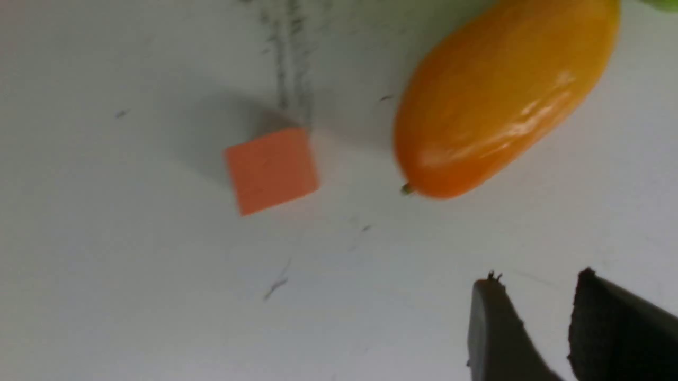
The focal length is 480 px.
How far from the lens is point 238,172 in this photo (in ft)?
0.809

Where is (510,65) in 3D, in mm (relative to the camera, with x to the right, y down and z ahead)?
(68, -56, 202)

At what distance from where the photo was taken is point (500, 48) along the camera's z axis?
203 mm

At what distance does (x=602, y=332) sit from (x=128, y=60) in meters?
0.288

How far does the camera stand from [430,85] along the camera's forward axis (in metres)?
0.211

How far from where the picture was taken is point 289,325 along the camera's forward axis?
0.951 feet

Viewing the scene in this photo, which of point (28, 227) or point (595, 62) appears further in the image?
point (28, 227)

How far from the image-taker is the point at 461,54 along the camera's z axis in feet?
0.684

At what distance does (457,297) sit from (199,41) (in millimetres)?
211

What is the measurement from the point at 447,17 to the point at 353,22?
0.051m

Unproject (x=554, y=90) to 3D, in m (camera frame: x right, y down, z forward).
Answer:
(0.088, -0.046, 0.205)

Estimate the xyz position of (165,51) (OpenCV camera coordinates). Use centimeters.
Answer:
(-10.9, -8.8, 28.7)

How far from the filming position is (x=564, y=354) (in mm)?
266

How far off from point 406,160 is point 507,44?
0.066m

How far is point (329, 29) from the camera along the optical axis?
26.9 centimetres

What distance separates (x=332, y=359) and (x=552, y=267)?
0.136m

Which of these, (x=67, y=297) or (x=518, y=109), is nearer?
(x=518, y=109)

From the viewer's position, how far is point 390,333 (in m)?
0.281

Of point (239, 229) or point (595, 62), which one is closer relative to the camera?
point (595, 62)

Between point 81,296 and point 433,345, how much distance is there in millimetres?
224

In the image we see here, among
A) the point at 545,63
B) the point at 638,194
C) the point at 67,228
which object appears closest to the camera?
the point at 545,63

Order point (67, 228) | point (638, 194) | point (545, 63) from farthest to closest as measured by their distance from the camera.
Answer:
point (67, 228)
point (638, 194)
point (545, 63)

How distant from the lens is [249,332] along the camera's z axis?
0.294 meters
